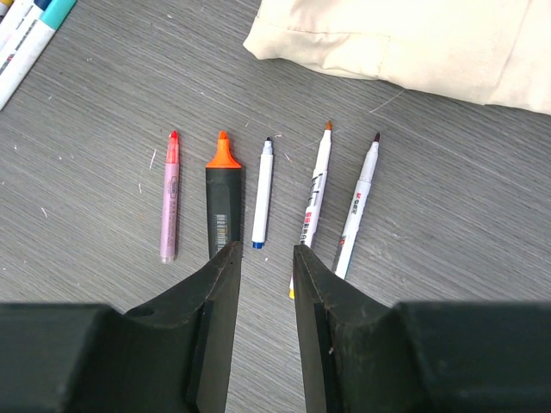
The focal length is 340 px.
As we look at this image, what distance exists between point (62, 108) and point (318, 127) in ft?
0.71

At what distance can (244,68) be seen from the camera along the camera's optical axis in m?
0.26

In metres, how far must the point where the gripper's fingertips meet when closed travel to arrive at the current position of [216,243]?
0.12

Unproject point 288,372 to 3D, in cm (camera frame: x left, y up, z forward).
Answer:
(-1.5, -13.3, 27.5)

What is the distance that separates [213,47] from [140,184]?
4.85 inches

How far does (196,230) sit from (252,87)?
0.12m

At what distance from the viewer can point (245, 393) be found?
0.28 m

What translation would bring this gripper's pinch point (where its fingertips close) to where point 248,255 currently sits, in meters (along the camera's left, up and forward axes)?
(0.016, -0.019, 0.121)

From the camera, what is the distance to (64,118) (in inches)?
11.16

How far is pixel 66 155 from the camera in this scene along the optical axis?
11.28 inches

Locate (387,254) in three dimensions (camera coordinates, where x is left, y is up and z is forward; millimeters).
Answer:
(-88, -33, 253)

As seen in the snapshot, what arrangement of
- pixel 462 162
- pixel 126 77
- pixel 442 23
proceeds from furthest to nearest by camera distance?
1. pixel 126 77
2. pixel 462 162
3. pixel 442 23

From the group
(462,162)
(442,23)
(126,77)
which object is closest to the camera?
(442,23)

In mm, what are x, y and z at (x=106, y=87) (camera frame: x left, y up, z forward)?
(135, 101, 275)

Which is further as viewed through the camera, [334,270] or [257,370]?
[257,370]

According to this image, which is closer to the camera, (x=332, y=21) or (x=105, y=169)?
(x=332, y=21)

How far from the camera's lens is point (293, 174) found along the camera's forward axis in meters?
0.26

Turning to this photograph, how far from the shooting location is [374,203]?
251mm

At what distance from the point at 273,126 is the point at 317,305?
0.20 metres

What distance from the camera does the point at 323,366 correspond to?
62 millimetres

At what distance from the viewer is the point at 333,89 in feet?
0.81

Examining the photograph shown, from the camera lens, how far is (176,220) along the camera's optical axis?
0.902ft

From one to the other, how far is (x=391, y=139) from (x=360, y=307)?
19.4 centimetres

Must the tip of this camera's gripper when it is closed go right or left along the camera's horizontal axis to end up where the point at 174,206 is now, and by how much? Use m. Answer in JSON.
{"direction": "left", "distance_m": 0.074}

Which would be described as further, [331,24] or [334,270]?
[334,270]

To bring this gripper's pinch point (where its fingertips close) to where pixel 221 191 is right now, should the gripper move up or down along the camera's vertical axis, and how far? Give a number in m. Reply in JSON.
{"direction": "up", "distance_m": 0.032}

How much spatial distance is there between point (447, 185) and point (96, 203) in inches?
10.99
